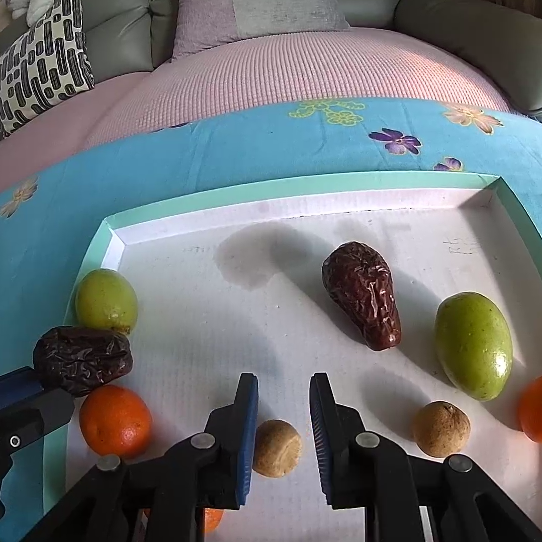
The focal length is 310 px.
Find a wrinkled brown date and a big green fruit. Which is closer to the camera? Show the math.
Wrinkled brown date: pixel (356, 276), depth ≈ 13.7 cm
Big green fruit: pixel (473, 335), depth ≈ 11.2 cm
Comparison: 11.2 < 13.7
Closer: big green fruit
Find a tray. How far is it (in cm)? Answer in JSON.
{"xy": [221, 267], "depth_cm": 18.5}
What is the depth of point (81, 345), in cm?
12.4
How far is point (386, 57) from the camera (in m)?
0.339
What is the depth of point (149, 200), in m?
0.237
